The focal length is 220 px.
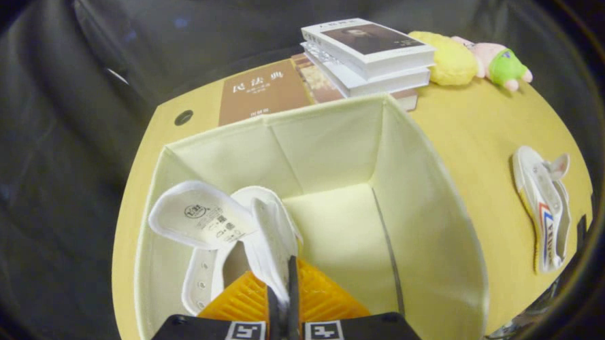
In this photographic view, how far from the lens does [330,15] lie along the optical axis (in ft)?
1.849

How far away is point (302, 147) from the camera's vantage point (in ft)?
0.669

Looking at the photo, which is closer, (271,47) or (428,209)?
(428,209)

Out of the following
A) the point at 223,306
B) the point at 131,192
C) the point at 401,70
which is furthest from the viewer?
the point at 131,192

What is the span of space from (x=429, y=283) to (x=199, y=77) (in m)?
0.894

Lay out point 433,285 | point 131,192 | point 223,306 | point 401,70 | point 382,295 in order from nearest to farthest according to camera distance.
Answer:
point 223,306
point 433,285
point 382,295
point 401,70
point 131,192

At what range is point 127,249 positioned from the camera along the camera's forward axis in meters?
0.310

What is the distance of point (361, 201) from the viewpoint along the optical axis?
266mm

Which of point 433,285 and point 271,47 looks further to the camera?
point 271,47

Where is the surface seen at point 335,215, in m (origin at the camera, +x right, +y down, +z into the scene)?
(0.040, 0.062, 0.261)

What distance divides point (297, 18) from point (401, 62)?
0.496 meters

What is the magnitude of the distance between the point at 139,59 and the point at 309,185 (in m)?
0.819

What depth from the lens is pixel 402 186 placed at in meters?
0.182

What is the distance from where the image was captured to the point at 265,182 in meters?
0.249

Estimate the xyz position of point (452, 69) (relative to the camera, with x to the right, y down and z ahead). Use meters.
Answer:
(0.300, -0.227, 0.320)

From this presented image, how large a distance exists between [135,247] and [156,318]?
0.308m

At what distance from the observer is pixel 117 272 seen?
279mm

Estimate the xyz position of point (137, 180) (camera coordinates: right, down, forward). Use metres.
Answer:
(-0.384, 0.025, 0.420)

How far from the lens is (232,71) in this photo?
711mm

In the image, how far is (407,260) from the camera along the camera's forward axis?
0.185 m

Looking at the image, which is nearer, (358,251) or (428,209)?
(428,209)

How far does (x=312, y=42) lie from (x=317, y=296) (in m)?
0.510

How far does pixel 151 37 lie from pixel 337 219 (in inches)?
33.66
